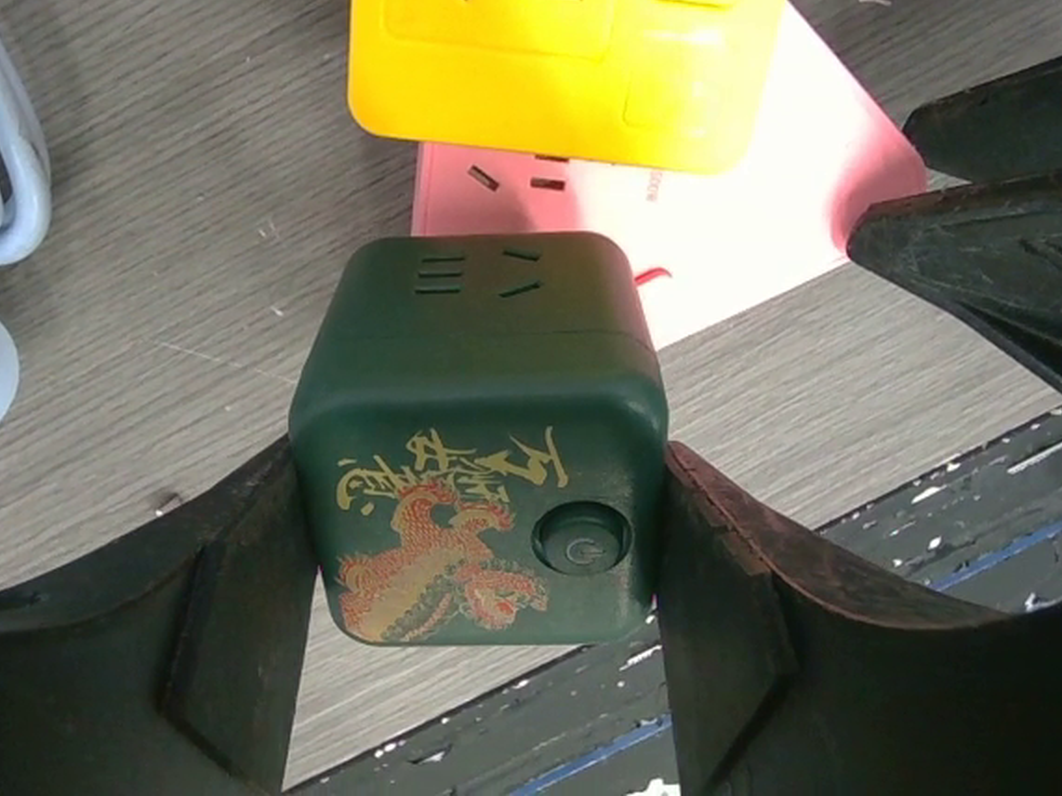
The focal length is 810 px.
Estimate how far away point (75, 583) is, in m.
0.079
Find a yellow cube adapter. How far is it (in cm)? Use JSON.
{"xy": [568, 23], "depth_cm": 10.8}
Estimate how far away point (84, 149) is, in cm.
18.7
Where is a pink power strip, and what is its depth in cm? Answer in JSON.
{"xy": [733, 237], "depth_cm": 18.5}
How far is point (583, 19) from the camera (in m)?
0.108
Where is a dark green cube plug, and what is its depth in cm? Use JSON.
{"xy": [480, 428], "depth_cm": 11.5}
